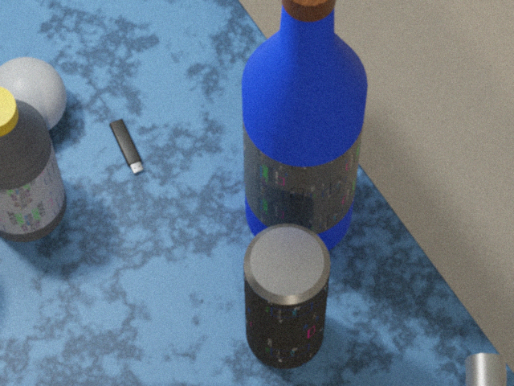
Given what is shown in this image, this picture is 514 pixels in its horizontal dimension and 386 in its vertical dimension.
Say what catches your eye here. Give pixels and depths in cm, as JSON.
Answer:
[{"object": "bottle", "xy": [303, 124], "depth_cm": 92.3}, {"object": "ball", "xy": [35, 86], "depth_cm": 109.7}]

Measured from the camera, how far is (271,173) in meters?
0.986

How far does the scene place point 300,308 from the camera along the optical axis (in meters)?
0.959

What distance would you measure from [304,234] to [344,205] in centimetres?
9.3

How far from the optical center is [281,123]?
92.6cm

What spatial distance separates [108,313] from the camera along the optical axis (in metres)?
1.085

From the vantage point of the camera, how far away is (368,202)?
3.670 feet

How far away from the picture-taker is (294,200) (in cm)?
101.1

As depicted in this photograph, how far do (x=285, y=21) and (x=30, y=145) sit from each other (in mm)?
226

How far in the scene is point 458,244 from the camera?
176.7cm

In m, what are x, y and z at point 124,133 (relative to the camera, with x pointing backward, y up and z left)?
(-1.136, 0.043, 0.095)

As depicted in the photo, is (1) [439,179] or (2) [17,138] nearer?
(2) [17,138]

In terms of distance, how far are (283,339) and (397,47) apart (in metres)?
0.918

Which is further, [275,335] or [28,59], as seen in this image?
[28,59]

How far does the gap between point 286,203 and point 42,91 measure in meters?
0.202

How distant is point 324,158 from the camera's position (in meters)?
0.959

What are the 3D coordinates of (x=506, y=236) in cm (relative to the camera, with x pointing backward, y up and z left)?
(-177.2, -4.8, -28.1)

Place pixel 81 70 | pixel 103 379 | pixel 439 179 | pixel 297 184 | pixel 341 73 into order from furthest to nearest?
1. pixel 439 179
2. pixel 81 70
3. pixel 103 379
4. pixel 297 184
5. pixel 341 73
